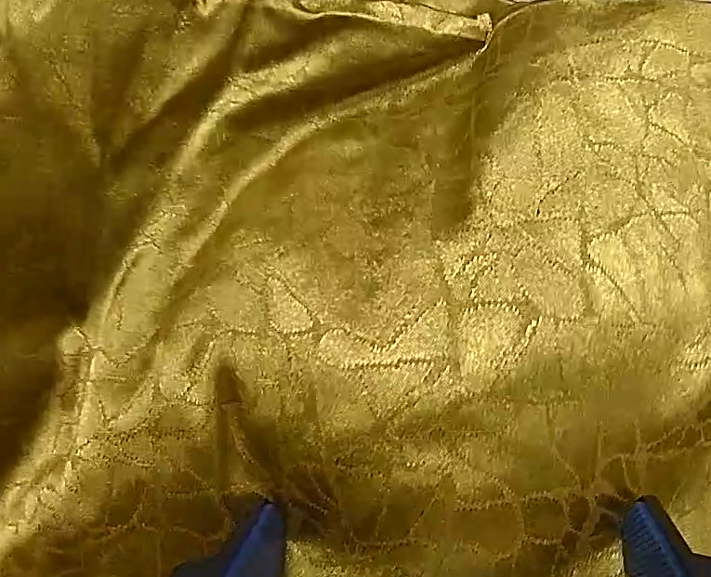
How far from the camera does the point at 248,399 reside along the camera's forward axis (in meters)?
0.12

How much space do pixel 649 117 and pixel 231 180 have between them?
0.10m

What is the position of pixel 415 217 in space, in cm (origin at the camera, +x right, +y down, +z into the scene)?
(1.3, -1.6, 12.7)

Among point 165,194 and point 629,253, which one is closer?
point 629,253

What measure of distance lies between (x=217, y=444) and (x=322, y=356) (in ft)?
0.11

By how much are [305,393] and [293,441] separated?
0.01 meters

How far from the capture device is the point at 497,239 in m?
0.12

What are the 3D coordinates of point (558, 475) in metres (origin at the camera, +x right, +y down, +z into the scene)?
(0.041, 0.038, 0.106)

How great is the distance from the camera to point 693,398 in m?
0.10

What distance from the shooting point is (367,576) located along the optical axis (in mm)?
110

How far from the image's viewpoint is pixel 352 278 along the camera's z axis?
0.411ft

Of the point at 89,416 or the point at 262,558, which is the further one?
the point at 89,416

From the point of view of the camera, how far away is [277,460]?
12.0cm

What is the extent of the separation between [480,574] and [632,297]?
0.07 meters

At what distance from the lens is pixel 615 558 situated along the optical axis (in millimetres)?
99

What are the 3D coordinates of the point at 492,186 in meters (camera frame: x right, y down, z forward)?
(0.030, -0.023, 0.123)

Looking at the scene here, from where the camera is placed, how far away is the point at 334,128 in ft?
0.47

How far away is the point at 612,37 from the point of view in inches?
4.88

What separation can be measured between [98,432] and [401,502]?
0.248ft
